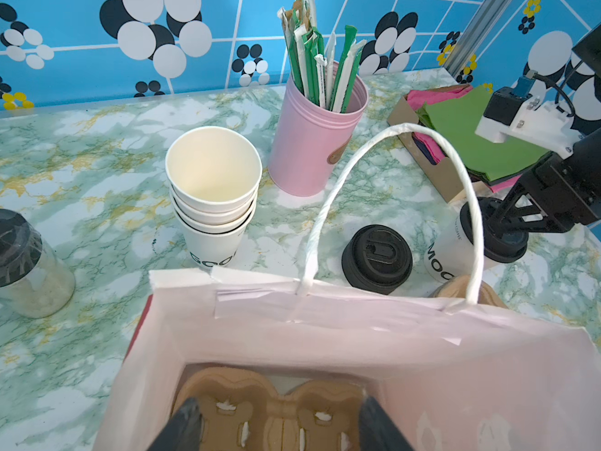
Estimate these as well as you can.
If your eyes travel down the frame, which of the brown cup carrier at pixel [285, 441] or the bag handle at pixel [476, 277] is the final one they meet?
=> The brown cup carrier
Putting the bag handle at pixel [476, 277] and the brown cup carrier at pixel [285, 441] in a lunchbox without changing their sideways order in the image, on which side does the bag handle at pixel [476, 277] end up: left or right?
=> Right
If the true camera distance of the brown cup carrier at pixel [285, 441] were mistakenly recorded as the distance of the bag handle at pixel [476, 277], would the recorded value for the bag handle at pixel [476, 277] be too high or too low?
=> Too high
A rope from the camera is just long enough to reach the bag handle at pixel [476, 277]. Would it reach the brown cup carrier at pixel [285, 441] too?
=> No
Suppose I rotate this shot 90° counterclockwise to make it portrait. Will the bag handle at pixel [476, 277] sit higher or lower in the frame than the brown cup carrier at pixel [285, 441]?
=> Higher
